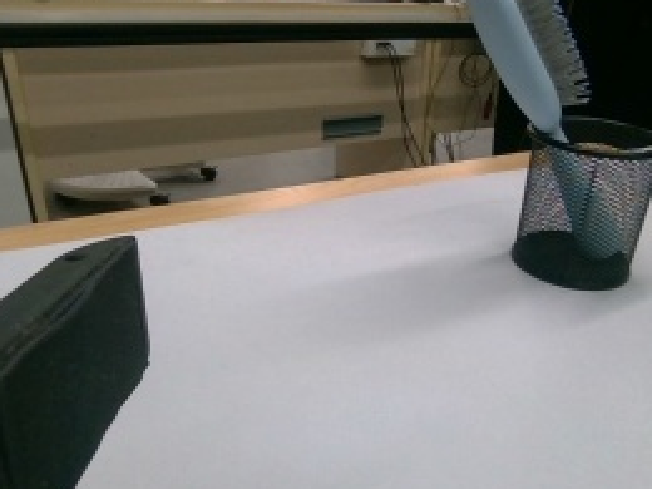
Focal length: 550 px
Q1. How far from the point at (x=294, y=455) is the point at (x=23, y=28), in inches? Just the number.
A1. 38.5

Q2. Does the point at (x=23, y=28) lie farther from the camera than the point at (x=540, y=372)? Reply YES or NO.
A2. YES

Q3. Which is nearer in depth, the point at (x=562, y=171) or the point at (x=332, y=211)?
A3. point at (x=562, y=171)

Q4. checking depth order, the point at (x=66, y=176) or the point at (x=294, y=455) nearer the camera?
A4. point at (x=294, y=455)

